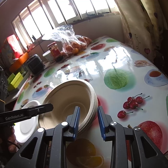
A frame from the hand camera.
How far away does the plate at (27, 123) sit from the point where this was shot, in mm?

It's 216 millimeters away.

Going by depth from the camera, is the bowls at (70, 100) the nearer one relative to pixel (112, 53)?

yes

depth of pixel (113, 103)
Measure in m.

Looks like 0.167 meters.

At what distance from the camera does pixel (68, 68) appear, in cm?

Around 37.2 centimeters.

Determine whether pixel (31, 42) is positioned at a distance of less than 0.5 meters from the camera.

no

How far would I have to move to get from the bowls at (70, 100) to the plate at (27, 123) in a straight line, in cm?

21.5 centimeters

